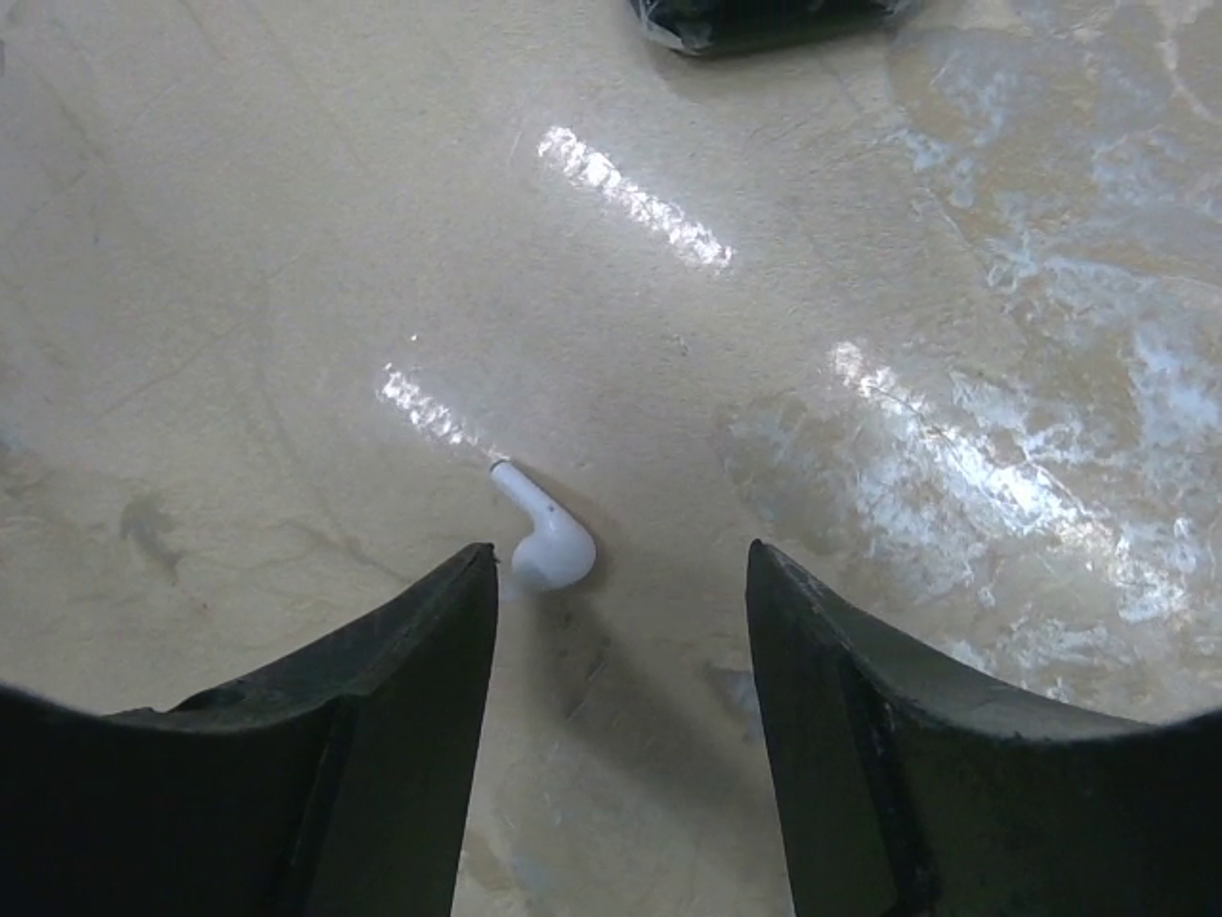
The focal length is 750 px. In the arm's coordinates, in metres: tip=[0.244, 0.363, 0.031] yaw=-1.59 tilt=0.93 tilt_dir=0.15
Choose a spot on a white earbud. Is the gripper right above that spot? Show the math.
White earbud: pixel (554, 554)
Spot straight below the gripper: (638, 553)
Error right in the picture ≈ -0.020 m
Error up in the picture ≈ 0.000 m
Picture right, in the arm's axes = (cos(yaw), sin(yaw)) = (cos(-1.59), sin(-1.59)) = (-0.019, -1.000)
Picture up, in the arm's axes = (-sin(yaw), cos(yaw)) = (1.000, -0.019)
Move = error right · picture right + error up · picture up = -0.020 · (-0.019, -1.000) + 0.000 · (1.000, -0.019) = (0.000, 0.020) m
Target = tip + move = (0.244, 0.363) + (0.000, 0.020) = (0.244, 0.383) m
Distance to move = √(0.000² + 0.020²) = 0.02000 m
Lined up (within 0.02 m)? 0.02000 ≥ 0.02, so no
